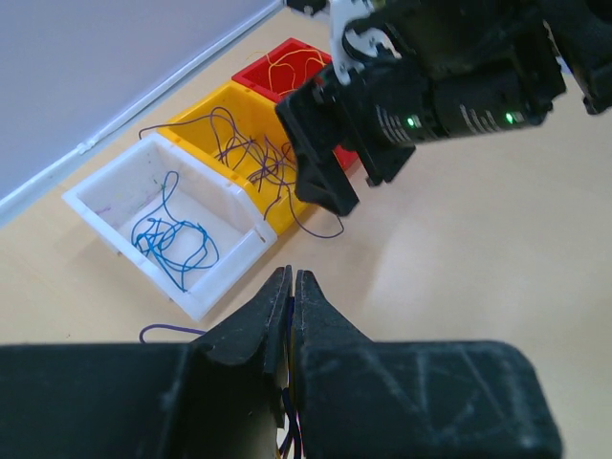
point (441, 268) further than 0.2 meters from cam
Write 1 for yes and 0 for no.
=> 1
